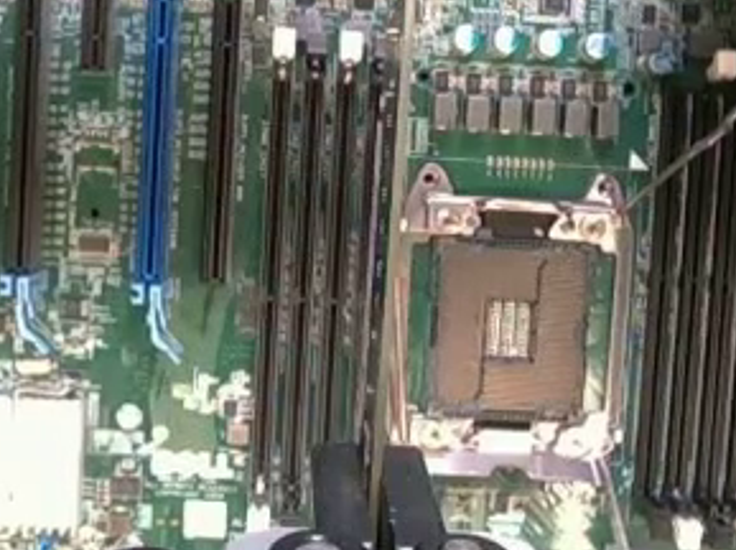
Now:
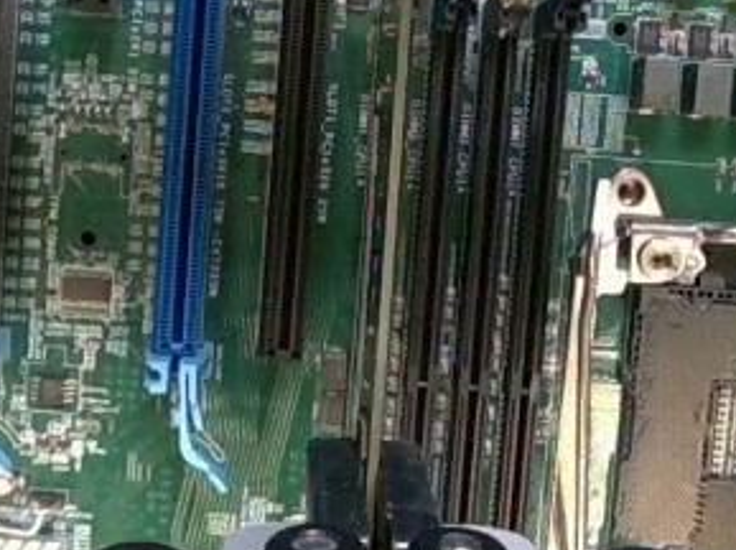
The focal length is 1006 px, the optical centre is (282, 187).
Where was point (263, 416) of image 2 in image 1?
[205, 322]
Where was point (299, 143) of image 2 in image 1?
[222, 151]
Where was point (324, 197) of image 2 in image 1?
[240, 184]
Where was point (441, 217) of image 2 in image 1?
[312, 196]
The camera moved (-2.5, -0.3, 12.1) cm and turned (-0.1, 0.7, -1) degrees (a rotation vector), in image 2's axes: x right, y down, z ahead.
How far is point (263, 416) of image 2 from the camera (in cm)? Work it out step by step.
In image 1: (205, 322)
Lens distortion: small
Without the rotation = (205, 322) rotated by (0.1, -0.7, 1) degrees = (190, 319)
Disparity in y = 319 - 416 = -97 px
Pixels from centre = 319 - 187 = 132 px
Depth = (focal length · move down - pixels from centre · move ahead) / disparity = (1006 · (-0.3) - 132 · 12.1) / (-97) = (-301.8 - 1597.2) / (-97) = -1899 / (-97) = 19.6 cm
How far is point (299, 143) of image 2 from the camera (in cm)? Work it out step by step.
In image 1: (222, 151)
Lens distortion: small
Without the rotation = (222, 151) rotated by (0.1, -0.7, 1) degrees = (210, 148)
Disparity in x = 210 - 299 = -89 px
Pixels from centre = 210 - 282 = -72 px
Depth = (focal length · move right - pixels from centre · move ahead) / disparity = (1006 · (-2.5) - (-72) · 12.1) / (-89) = (-2515 - (-871.2)) / (-89) = -1643.8 / (-89) = 18.5 cm
